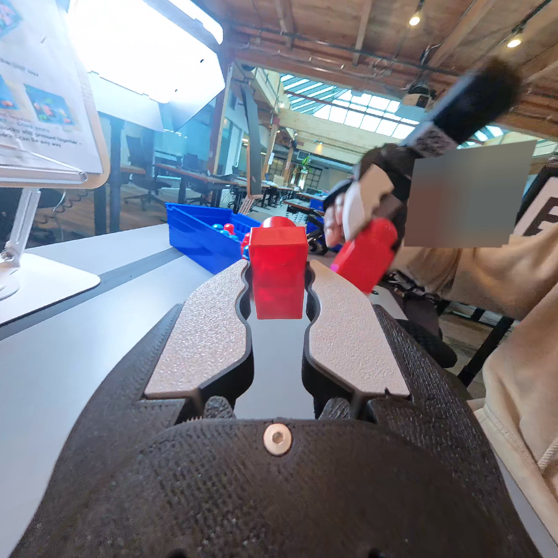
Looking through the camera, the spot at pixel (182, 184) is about 318.5 cm away.
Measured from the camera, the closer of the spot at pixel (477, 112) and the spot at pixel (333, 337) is the spot at pixel (333, 337).
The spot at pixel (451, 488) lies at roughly 4.3 cm from the camera.
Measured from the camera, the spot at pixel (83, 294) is 34.3 cm away.
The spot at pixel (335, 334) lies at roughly 8.1 cm from the camera.
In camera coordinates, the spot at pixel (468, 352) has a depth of 209.0 cm.
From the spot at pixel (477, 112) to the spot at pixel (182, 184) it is 353.3 cm.
